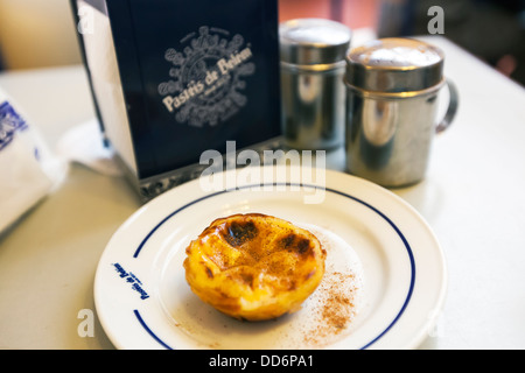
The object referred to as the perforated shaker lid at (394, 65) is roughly 6.0cm long.
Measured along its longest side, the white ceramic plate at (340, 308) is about 19.8cm.
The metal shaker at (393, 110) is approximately 6.9cm in width.
